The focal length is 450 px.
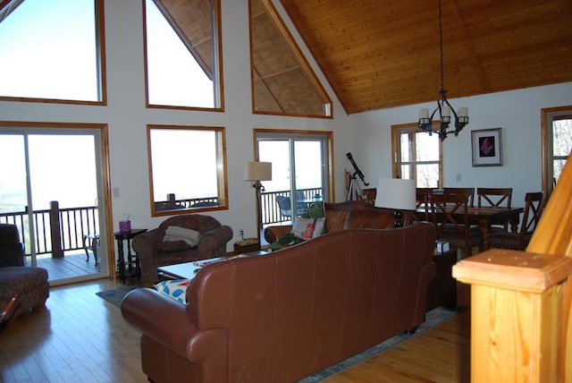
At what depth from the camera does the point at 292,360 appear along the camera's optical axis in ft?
8.41

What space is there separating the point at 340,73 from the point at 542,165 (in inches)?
143

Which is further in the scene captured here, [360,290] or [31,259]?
[31,259]

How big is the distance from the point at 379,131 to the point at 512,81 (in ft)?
8.52

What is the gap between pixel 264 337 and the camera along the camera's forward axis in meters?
2.40

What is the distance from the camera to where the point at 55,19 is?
5.82 m

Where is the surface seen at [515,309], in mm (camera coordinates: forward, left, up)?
(831, -419, -215)

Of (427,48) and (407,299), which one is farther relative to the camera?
(427,48)

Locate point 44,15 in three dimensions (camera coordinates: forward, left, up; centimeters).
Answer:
(574, 305, 222)

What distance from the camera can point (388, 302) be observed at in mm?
3186

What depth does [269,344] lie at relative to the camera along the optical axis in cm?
243

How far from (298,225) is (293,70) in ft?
12.7

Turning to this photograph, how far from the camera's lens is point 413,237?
10.6ft

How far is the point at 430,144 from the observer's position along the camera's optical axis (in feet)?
26.7

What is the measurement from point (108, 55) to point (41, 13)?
89 cm

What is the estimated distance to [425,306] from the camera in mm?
3729

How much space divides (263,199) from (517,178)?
4154mm

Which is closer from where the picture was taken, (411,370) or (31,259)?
(411,370)

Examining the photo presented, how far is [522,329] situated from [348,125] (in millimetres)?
8466

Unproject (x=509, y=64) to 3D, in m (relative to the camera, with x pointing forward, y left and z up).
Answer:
(6.51, -3.21, 1.81)

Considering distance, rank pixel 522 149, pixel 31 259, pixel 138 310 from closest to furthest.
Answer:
1. pixel 138 310
2. pixel 31 259
3. pixel 522 149

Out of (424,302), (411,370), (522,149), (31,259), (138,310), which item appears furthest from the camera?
(522,149)

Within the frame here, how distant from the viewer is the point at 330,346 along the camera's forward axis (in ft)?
9.11
